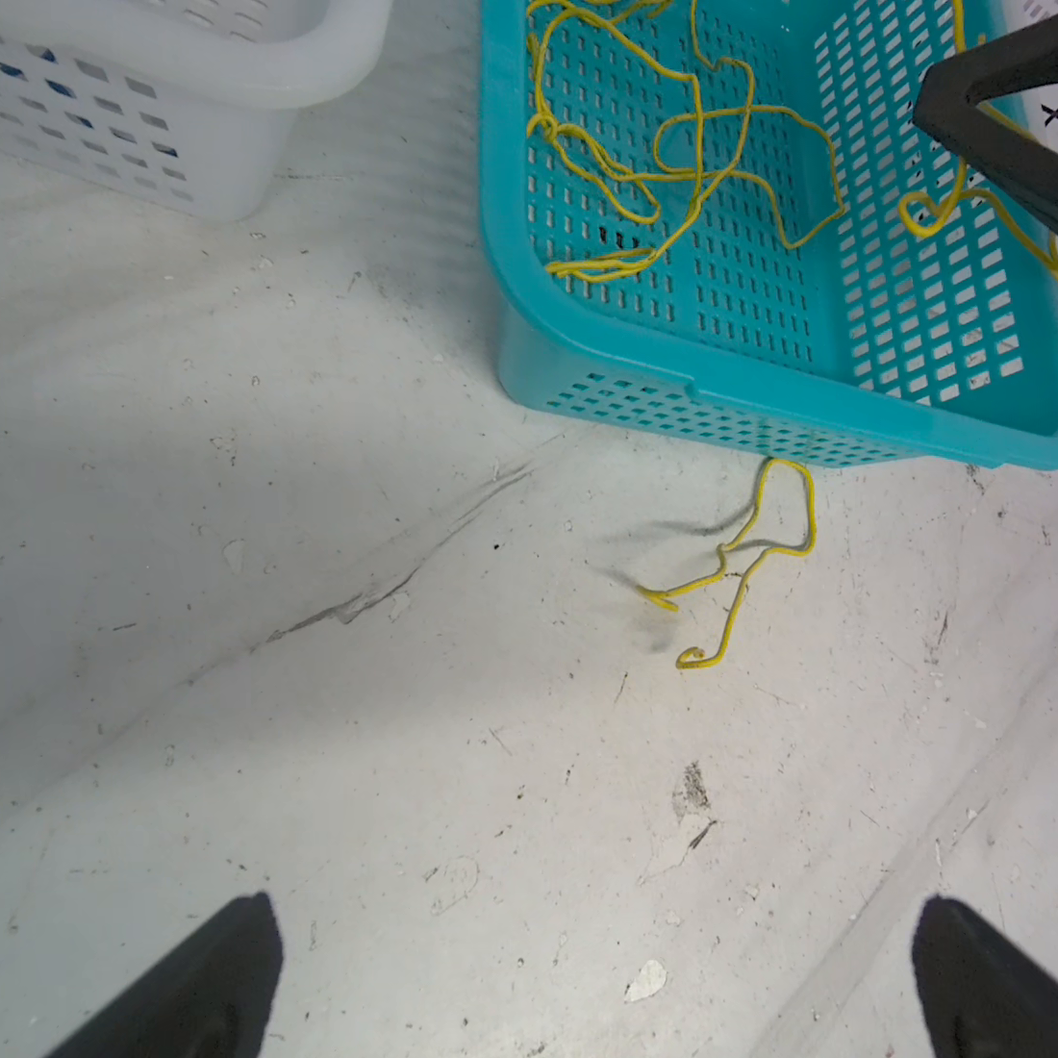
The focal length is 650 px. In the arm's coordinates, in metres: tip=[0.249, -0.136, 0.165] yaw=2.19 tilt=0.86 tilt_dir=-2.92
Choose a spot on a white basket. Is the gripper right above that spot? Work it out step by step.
White basket: pixel (200, 122)
Spot straight below the gripper: (416, 857)
Offset right in the image ≈ -0.085 m
Offset up in the image ≈ 0.181 m
Image right, in the arm's axes = (cos(yaw), sin(yaw)) = (cos(2.19), sin(2.19)) = (-0.580, 0.814)
Image up, in the arm's axes = (-sin(yaw), cos(yaw)) = (-0.814, -0.580)
Move = offset right × image right + offset up × image up = -0.085 × (-0.580, 0.814) + 0.181 × (-0.814, -0.580) = (-0.098, -0.174) m
New position = tip + move = (0.249, -0.136) + (-0.098, -0.174) = (0.151, -0.310) m
Length of the move = √((-0.098)² + (-0.174)²) = 0.200 m
Lined up (within 0.02 m)? 0.200 ≥ 0.02, so no
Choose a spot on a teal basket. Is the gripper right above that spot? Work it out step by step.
Teal basket: pixel (873, 346)
Spot straight below the gripper: (416, 857)
Offset right in the image ≈ 0.214 m
Offset up in the image ≈ 0.230 m
Image right, in the arm's axes = (cos(yaw), sin(yaw)) = (cos(2.19), sin(2.19)) = (-0.580, 0.814)
Image up, in the arm's axes = (-sin(yaw), cos(yaw)) = (-0.814, -0.580)
Move = offset right × image right + offset up × image up = 0.214 × (-0.580, 0.814) + 0.230 × (-0.814, -0.580) = (-0.311, 0.041) m
New position = tip + move = (0.249, -0.136) + (-0.311, 0.041) = (-0.062, -0.095) m
Length of the move = √((-0.311)² + 0.041²) = 0.314 m
Lined up (within 0.02 m)? 0.314 ≥ 0.02, so no
